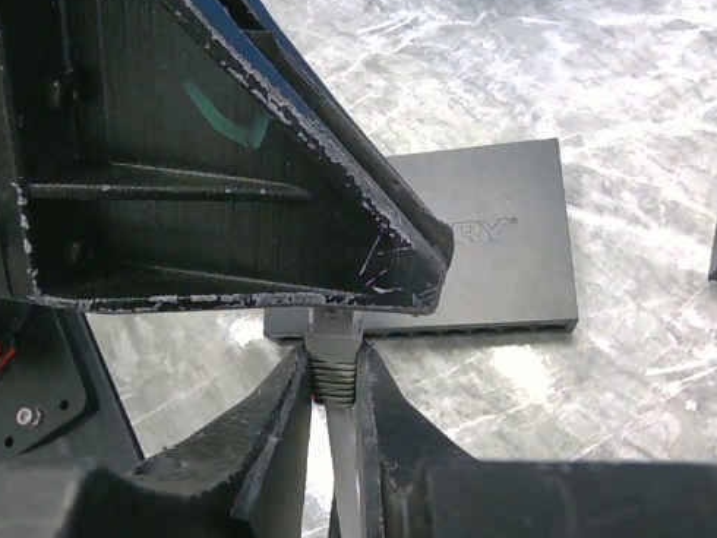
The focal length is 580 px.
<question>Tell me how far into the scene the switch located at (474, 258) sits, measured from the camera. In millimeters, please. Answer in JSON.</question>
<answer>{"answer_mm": 292}</answer>
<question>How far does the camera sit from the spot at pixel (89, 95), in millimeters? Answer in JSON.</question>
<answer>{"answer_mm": 106}</answer>
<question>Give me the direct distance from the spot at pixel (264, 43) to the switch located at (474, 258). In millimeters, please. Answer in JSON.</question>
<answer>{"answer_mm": 201}</answer>
